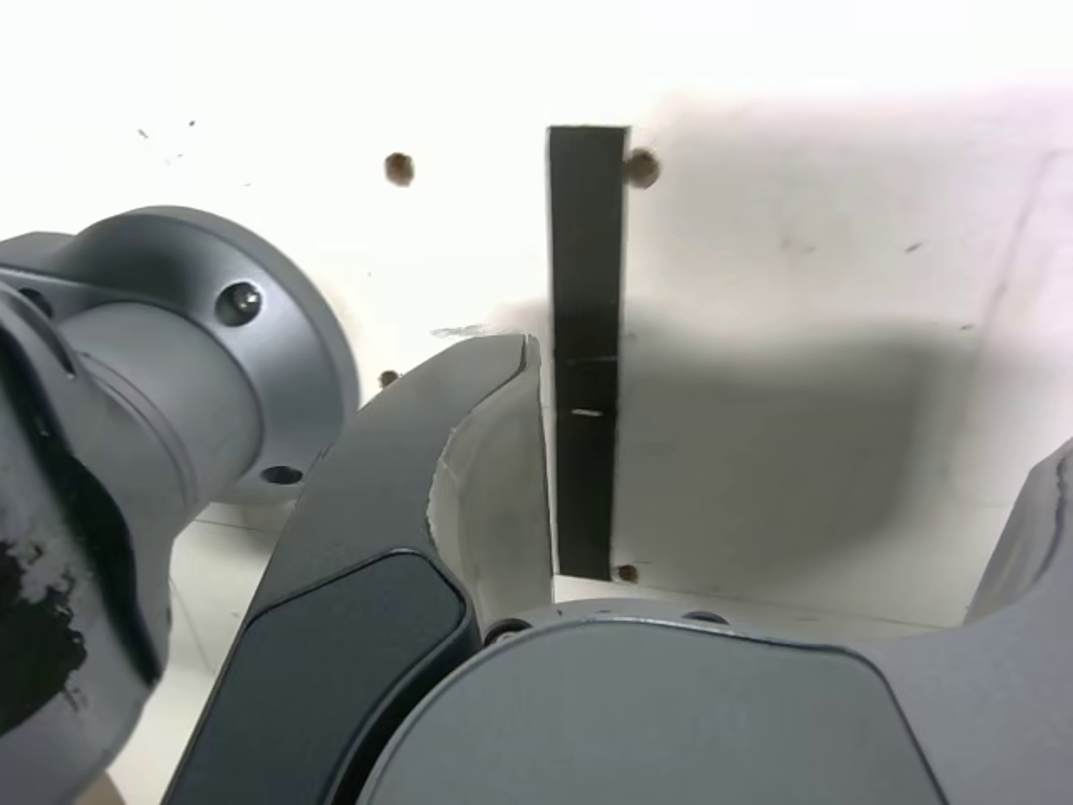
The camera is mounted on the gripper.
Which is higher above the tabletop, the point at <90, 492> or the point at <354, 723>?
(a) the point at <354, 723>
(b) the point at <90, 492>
a
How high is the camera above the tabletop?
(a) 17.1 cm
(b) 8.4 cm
a
